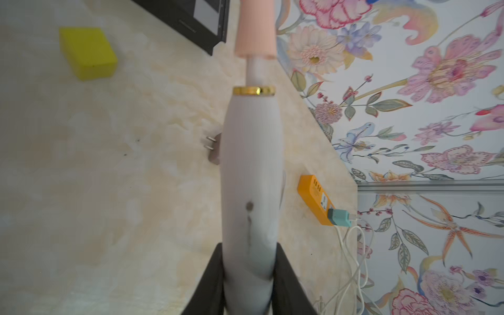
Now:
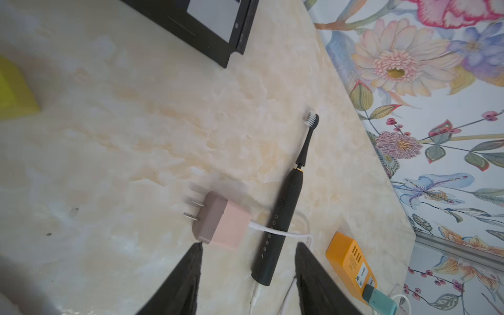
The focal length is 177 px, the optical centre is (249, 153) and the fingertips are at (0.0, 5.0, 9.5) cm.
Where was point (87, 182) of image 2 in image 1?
[142, 123]
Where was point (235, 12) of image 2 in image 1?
[217, 18]
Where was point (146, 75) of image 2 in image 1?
[166, 57]
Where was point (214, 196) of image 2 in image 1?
[221, 133]
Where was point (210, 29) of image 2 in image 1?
[206, 28]
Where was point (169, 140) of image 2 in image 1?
[186, 99]
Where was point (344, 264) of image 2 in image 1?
[310, 191]
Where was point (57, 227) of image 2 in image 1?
[129, 151]
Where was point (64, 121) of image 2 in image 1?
[125, 82]
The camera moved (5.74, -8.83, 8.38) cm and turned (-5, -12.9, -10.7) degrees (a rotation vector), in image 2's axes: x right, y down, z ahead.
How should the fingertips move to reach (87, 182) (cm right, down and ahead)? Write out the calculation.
Same point in image 1: (142, 123)
Lens distortion: small
Without the rotation = (142, 123) rotated by (5, 12.9, 10.7) degrees = (197, 96)
Disparity in x = 197 - 87 = 110 px
Pixels from centre = 197 - 249 = -52 px
Depth = (focal length * move right - pixels from centre * move ahead) / disparity = (177 * 5.74 - (-52) * 8.38) / 110 = (1015.98 - (-435.76)) / 110 = 1451.74 / 110 = 13.2 cm
Right of the camera ≈ -12.2 cm
Down from the camera ≈ 2.0 cm
Offset = (right, down, depth) - fingertips = (-12.2, 2.0, 13.2) - (0.0, 5.0, 9.5) = (-12.2, -3.0, 3.7) cm
Between the fingers? no
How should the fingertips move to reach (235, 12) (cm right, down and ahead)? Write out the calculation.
Same point in image 1: (217, 18)
Lens distortion: small
Without the rotation = (217, 18) rotated by (5, 12.9, 10.7) degrees = (285, -8)
Disparity in x = 285 - 235 = 50 px
Pixels from centre = 285 - 249 = 36 px
Depth = (focal length * move right - pixels from centre * move ahead) / disparity = (177 * 5.74 - 36 * 8.38) / 50 = (1015.98 - 301.68) / 50 = 714.3 / 50 = 14.3 cm
Right of the camera ≈ -1.2 cm
Down from the camera ≈ -10.7 cm
Offset = (right, down, depth) - fingertips = (-1.2, -10.7, 14.3) - (0.0, 5.0, 9.5) = (-1.2, -15.7, 4.8) cm
Between the fingers? no
